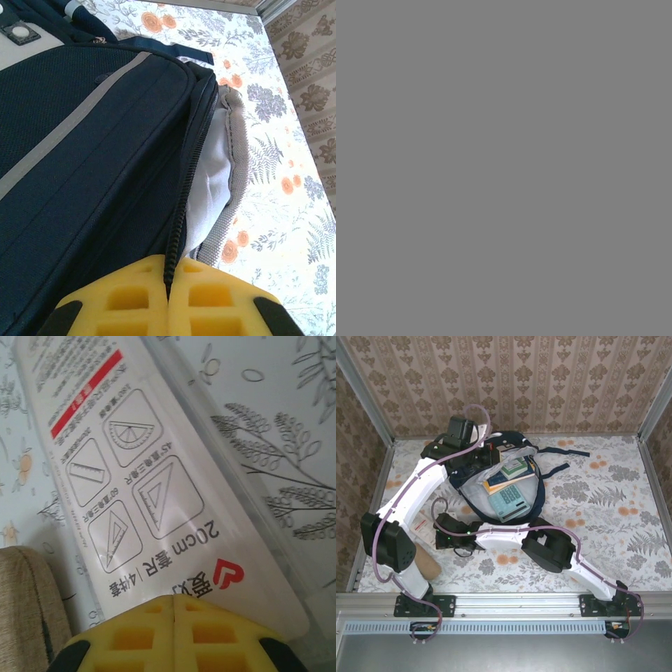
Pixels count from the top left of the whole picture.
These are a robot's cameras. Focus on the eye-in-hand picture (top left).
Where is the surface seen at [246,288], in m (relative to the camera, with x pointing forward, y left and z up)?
(0.069, -0.020, -0.030)

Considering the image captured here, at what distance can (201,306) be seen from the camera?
0.072 meters

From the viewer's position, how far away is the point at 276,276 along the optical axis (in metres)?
0.489

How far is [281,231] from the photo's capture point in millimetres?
524

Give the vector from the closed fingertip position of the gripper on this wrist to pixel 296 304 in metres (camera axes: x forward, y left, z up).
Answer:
(0.408, -0.237, -0.218)

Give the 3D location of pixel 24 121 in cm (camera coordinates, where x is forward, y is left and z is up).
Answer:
(17.0, 9.1, 2.9)

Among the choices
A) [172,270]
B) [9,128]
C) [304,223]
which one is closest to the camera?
[172,270]

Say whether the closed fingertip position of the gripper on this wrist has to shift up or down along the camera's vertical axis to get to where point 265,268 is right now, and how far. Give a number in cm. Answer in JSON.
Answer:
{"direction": "down", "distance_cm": 14.3}

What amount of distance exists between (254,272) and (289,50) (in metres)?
0.553

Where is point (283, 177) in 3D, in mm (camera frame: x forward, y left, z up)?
(566, -238, -21)

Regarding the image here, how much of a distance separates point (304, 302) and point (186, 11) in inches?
23.54

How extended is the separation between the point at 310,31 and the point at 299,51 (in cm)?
4.6

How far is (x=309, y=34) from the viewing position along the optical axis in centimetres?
65.0

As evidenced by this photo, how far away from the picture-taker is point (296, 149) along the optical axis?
2.020 ft

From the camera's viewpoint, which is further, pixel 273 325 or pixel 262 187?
pixel 262 187

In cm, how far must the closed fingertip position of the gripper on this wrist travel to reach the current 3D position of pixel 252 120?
50.8

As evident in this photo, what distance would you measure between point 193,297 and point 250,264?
1.422 ft

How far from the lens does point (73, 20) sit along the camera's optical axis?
12.05 inches

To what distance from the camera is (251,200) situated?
0.500 m

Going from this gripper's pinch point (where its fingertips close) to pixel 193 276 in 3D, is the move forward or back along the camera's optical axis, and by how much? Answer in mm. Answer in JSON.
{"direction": "back", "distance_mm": 19}

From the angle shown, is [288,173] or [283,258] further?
[288,173]

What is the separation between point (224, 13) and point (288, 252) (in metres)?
0.511

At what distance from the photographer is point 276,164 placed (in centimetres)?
56.5

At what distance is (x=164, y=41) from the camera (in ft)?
1.545

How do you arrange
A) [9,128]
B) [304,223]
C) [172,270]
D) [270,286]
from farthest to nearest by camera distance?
[304,223] → [270,286] → [9,128] → [172,270]

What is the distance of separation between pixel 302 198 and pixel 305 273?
0.492 feet
